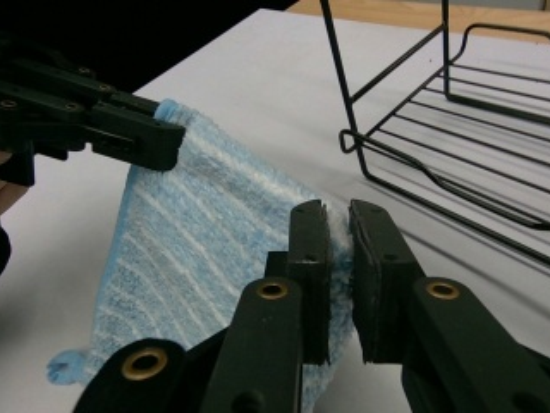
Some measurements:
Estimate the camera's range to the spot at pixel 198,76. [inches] 19.4
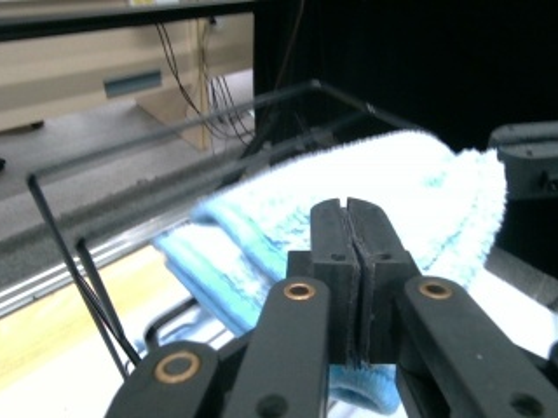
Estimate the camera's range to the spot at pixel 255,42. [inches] 55.6
